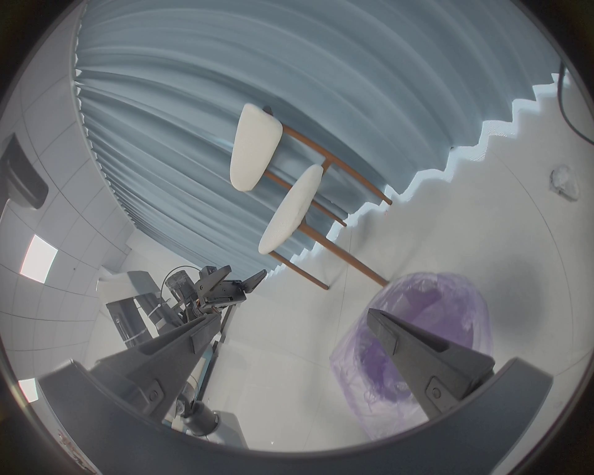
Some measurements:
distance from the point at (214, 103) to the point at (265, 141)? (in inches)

14.8

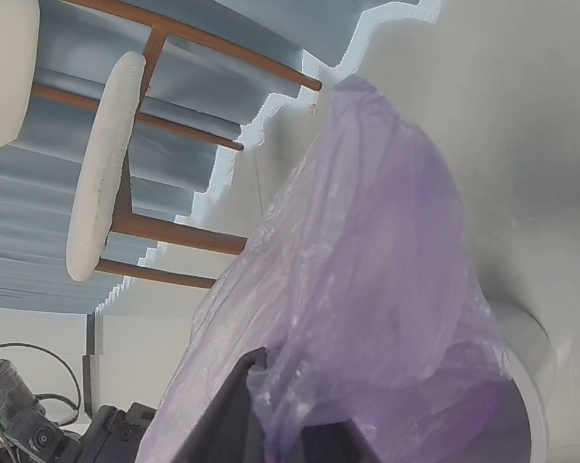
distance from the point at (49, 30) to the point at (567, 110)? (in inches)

36.7

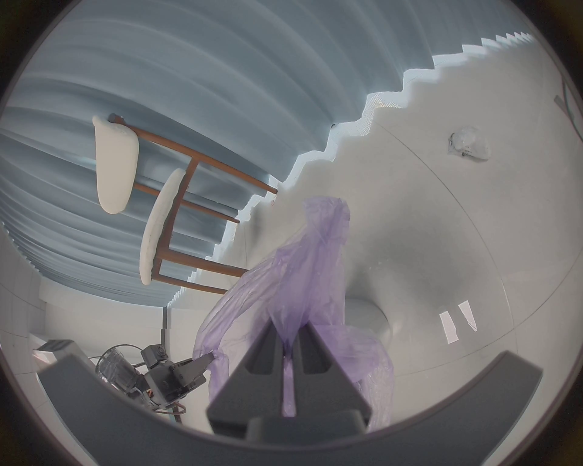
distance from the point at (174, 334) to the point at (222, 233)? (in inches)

90.6

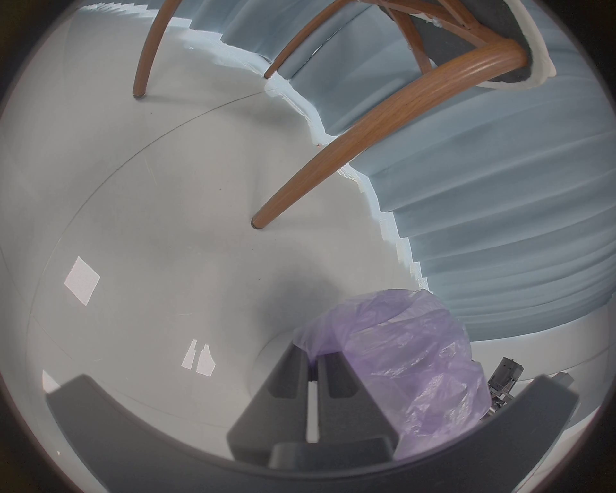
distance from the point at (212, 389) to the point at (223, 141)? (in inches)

17.3

